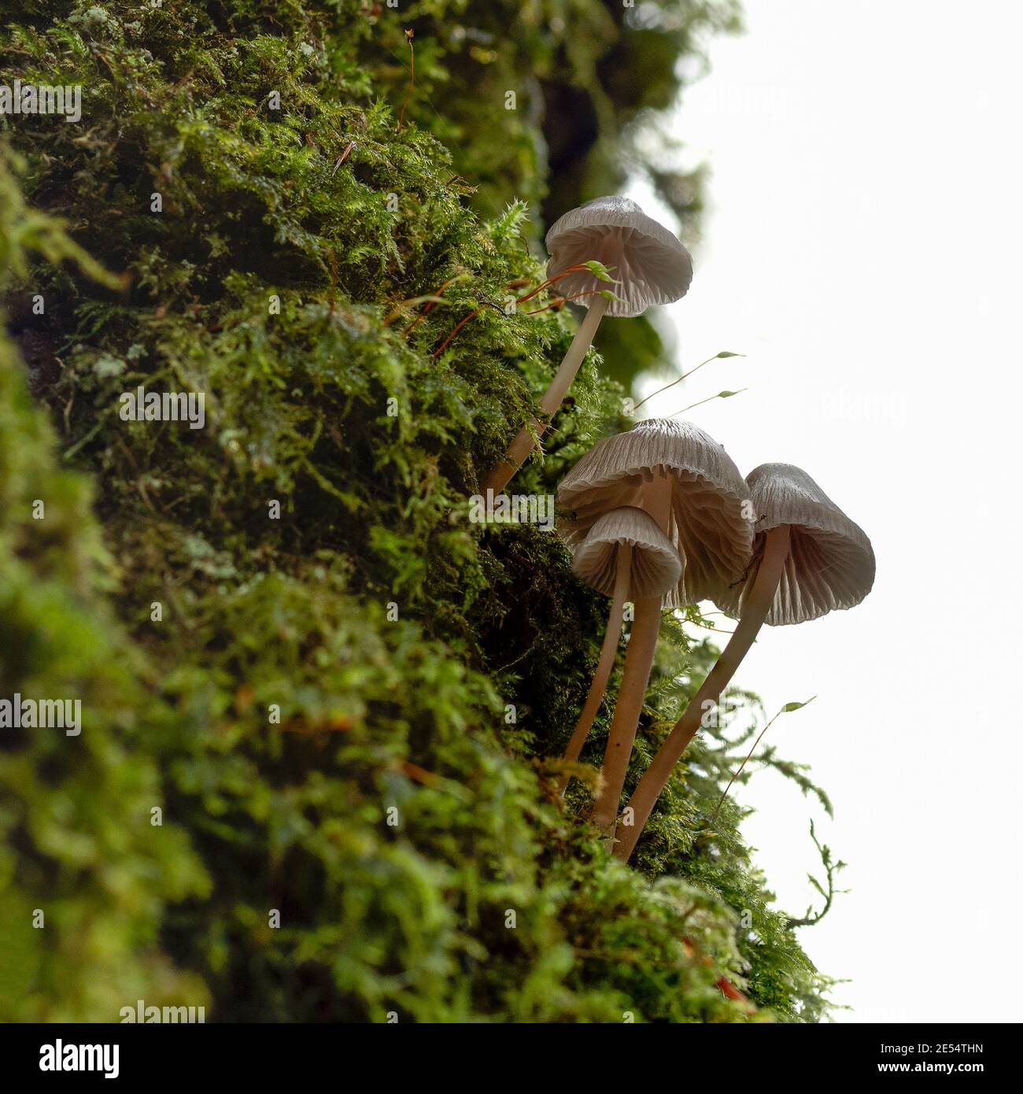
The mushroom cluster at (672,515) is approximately 3.3 centimeters in width.
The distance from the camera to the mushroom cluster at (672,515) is 12.9 centimeters.
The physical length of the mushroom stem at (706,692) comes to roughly 3.6 centimeters.
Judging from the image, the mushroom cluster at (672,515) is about 6.7 centimeters long.
